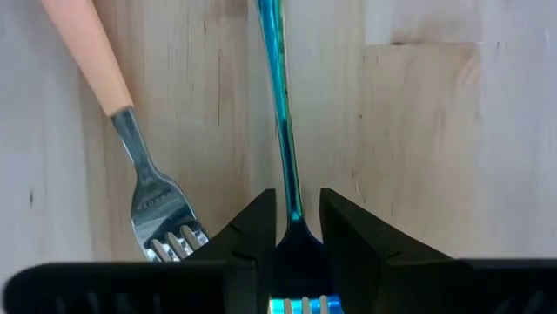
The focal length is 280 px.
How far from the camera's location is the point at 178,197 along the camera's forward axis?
4.27 inches

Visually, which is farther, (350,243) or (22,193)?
(22,193)

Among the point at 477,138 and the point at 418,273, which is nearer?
the point at 418,273

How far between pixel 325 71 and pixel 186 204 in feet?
0.246

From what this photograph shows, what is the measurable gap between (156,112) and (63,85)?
43 millimetres

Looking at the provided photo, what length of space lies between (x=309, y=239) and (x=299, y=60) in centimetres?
6.8

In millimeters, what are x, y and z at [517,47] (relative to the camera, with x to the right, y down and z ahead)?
(91, -40, 106)

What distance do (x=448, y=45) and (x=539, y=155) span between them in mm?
54

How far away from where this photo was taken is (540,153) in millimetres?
107

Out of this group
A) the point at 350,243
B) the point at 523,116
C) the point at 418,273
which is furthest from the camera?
the point at 523,116

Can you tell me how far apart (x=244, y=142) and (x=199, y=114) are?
22mm

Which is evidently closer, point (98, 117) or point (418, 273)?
point (418, 273)

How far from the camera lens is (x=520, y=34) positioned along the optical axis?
106 mm

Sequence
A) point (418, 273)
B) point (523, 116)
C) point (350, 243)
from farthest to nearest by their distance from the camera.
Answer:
point (523, 116)
point (350, 243)
point (418, 273)

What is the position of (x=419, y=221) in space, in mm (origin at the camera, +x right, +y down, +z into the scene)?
(56, 26, 111)

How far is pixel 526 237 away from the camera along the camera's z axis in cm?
10.9

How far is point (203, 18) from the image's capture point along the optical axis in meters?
0.115

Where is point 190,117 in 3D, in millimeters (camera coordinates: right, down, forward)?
(-36, -15, 117)

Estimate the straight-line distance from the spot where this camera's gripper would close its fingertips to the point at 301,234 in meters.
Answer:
0.012

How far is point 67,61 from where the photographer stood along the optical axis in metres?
0.120

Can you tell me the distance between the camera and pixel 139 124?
118 mm

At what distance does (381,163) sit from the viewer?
111 mm

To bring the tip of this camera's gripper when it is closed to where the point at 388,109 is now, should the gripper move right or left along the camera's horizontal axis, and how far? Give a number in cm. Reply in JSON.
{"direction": "right", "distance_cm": 3.3}

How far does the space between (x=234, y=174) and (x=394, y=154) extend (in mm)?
64

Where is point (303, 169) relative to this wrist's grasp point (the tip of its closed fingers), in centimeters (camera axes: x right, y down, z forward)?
(0.0, -1.3, 0.5)

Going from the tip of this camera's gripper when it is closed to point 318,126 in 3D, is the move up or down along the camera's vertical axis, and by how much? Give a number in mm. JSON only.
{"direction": "up", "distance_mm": 30}

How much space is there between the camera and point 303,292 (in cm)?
10.1
